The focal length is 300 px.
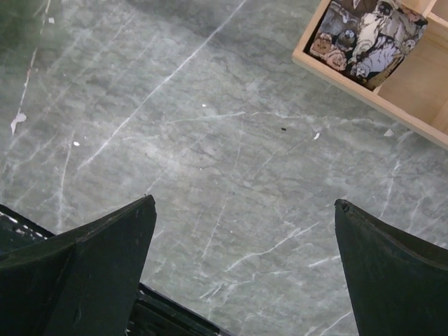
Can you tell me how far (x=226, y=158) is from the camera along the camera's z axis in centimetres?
35.3

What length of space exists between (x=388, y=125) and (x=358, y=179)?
0.065 m

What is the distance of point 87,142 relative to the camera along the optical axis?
0.392 metres

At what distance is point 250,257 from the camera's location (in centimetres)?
37.3

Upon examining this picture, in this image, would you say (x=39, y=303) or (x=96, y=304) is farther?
(x=96, y=304)

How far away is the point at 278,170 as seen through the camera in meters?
0.341

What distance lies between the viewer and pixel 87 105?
0.380m

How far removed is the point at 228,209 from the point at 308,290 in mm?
141

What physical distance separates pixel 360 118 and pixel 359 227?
233mm

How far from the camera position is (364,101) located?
292 mm

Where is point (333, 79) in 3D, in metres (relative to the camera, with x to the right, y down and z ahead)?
(0.097, -0.078, 0.258)

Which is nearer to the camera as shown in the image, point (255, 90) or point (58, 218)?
point (255, 90)

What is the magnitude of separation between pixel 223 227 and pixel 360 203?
163mm

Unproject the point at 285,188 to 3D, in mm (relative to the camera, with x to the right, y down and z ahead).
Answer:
(72, 24, 344)

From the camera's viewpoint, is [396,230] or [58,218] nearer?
[396,230]

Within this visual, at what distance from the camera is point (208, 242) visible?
1.254 ft

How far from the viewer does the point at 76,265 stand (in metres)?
0.089
